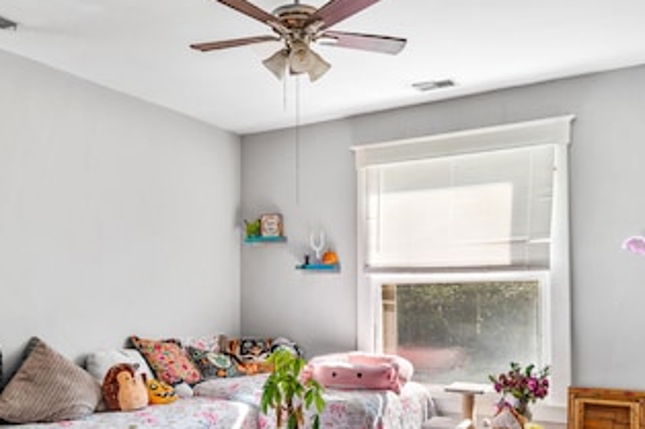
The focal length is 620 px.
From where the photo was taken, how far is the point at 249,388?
13.7ft

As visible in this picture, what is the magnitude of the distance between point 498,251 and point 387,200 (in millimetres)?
984

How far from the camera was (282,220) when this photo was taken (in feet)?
17.7

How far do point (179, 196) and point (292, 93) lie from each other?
1.24 m

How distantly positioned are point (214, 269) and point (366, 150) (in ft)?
5.33

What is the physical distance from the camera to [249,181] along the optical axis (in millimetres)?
5640

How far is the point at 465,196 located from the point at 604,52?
1.30 meters

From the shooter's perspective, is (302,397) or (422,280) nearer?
(302,397)

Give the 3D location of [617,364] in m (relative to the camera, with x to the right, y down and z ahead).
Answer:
(1.91, 0.98, 3.86)

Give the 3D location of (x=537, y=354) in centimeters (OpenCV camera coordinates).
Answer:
(150, 98, 418)

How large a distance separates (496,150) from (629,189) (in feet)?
3.03

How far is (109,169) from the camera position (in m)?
4.39

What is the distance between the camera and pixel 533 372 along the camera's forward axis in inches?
157

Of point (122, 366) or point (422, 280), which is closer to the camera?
point (122, 366)

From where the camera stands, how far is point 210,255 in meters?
5.25

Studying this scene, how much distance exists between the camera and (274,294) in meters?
5.36

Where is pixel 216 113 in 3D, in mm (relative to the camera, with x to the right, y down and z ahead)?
(-836, -768, 5074)

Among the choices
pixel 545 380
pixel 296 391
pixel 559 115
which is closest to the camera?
pixel 296 391

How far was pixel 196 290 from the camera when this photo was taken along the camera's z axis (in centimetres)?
504

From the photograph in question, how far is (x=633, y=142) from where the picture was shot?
13.1 feet

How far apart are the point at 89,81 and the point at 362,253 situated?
231cm

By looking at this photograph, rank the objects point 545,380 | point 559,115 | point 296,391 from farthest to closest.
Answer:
point 559,115, point 545,380, point 296,391

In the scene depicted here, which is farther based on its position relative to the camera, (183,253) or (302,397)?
(183,253)
